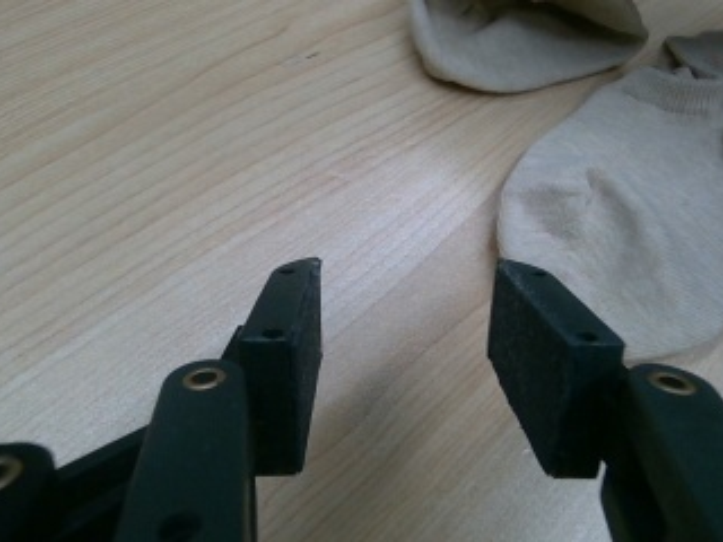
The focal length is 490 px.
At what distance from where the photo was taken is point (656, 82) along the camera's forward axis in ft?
0.60

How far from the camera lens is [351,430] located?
0.405 feet

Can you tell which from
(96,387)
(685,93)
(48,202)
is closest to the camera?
(96,387)

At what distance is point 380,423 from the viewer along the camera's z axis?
125 mm

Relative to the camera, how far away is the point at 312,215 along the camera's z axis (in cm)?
15.7

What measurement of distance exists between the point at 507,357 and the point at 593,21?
0.18m

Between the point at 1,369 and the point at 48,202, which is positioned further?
the point at 48,202

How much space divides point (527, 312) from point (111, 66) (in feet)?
0.60

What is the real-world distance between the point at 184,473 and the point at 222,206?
0.12 m

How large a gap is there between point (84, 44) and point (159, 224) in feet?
0.32

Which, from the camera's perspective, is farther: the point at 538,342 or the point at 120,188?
the point at 120,188

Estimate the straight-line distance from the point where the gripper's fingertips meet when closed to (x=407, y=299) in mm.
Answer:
30

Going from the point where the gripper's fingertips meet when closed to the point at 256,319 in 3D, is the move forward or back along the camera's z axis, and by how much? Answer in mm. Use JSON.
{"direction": "back", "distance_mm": 35}

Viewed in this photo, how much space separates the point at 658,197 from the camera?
0.540 ft

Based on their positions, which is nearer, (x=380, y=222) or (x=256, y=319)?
(x=256, y=319)

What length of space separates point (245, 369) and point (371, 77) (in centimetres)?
15.0

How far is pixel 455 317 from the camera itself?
0.14m

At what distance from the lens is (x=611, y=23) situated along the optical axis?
0.670 feet

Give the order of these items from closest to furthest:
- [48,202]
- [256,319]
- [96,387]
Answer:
1. [256,319]
2. [96,387]
3. [48,202]

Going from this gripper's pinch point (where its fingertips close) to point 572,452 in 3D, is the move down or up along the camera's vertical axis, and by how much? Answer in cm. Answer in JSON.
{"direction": "down", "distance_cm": 2.0}

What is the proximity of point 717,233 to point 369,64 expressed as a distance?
137 mm

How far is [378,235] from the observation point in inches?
6.06

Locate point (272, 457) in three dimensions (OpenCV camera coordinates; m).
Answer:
(-0.014, 0.029, 0.077)

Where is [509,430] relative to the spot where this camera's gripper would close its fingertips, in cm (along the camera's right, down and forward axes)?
(2.9, 3.3, 1.2)

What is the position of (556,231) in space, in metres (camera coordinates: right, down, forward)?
(0.061, -0.012, 0.153)

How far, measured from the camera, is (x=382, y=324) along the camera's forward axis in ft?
0.46

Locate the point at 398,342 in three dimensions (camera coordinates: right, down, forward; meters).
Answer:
(0.010, 0.020, 0.137)
